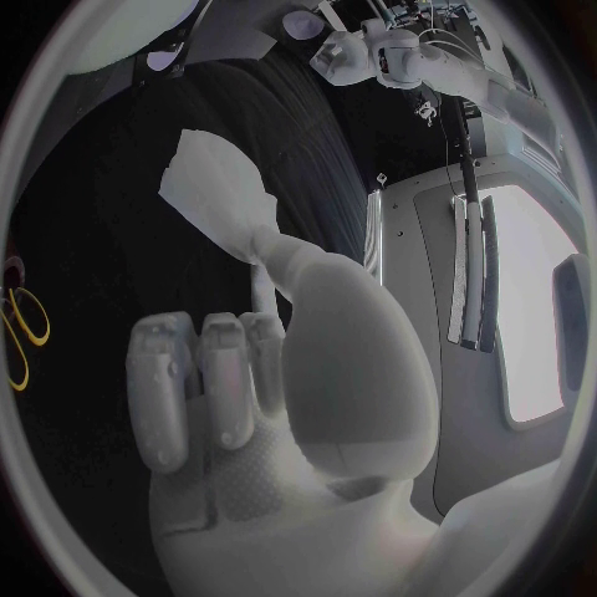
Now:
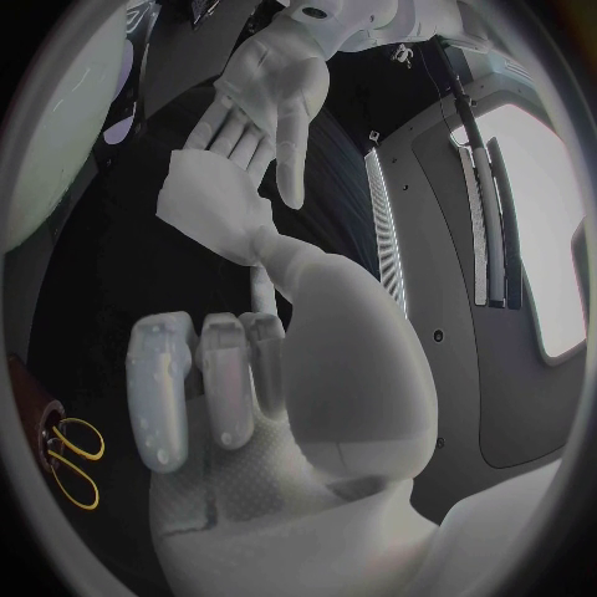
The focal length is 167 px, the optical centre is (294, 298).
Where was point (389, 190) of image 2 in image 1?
[385, 233]
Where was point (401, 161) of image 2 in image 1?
[401, 209]
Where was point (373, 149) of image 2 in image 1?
[378, 190]
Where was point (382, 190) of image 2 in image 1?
[378, 231]
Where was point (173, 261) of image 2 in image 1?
[167, 212]
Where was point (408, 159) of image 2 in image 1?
[408, 209]
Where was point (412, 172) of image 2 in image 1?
[409, 222]
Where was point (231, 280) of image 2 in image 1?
[218, 253]
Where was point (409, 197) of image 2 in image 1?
[402, 244]
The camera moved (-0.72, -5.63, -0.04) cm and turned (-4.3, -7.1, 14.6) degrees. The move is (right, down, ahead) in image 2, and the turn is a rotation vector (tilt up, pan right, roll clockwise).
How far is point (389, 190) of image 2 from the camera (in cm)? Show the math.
Match in image 1: (385, 233)
Lens distortion: too large to triangulate
Depth by eye: about 170.4 cm
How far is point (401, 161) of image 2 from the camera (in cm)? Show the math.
Match in image 1: (401, 209)
Lens distortion: too large to triangulate
Depth by eye: about 163.1 cm
